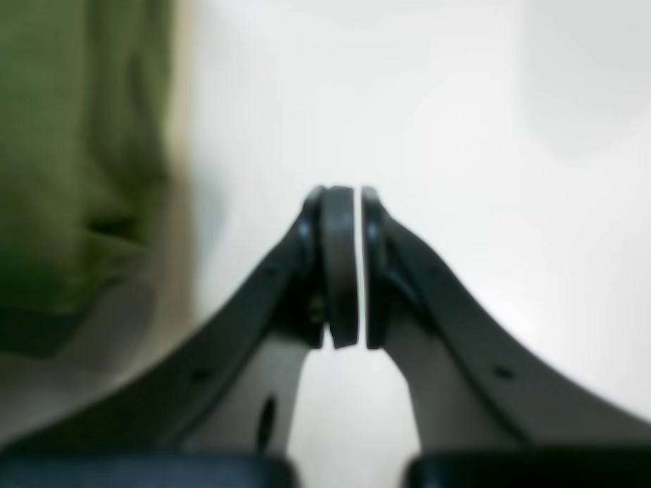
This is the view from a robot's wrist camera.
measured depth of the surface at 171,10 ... 190 millimetres.
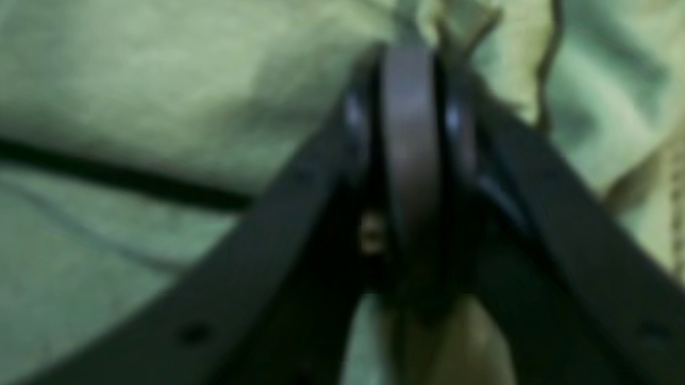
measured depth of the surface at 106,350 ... 61 millimetres.
